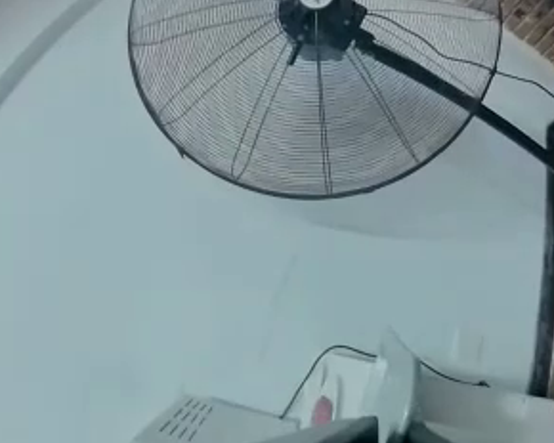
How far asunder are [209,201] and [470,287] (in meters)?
0.746

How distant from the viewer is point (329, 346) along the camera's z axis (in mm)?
631

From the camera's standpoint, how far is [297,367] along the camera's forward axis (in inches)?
24.33

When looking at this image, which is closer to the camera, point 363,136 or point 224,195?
point 363,136

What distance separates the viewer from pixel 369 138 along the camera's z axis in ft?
1.935

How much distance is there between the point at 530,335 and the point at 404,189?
0.619 metres

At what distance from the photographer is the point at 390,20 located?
582mm

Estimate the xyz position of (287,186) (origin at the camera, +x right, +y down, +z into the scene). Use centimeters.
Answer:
(2.0, -7.2, 62.0)

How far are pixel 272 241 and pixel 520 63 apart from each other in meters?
1.230

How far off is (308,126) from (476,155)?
64.0cm

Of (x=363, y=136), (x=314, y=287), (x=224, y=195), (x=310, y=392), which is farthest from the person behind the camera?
(x=224, y=195)

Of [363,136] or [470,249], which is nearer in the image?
[363,136]

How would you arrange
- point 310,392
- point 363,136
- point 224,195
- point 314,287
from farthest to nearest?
1. point 224,195
2. point 314,287
3. point 363,136
4. point 310,392

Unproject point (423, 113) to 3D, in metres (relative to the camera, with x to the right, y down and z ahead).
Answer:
(0.299, -0.252, 0.579)

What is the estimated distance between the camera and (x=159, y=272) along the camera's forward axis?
28.11 inches

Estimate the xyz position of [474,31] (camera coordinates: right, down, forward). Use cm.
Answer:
(38.0, -45.1, 50.3)

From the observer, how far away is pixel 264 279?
2.292 ft

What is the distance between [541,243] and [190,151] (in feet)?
3.573

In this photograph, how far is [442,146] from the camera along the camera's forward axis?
1.798ft

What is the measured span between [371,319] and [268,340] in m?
0.253

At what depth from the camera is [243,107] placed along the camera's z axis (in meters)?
0.627

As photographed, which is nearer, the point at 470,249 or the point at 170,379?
the point at 170,379

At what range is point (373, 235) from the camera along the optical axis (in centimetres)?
73.3
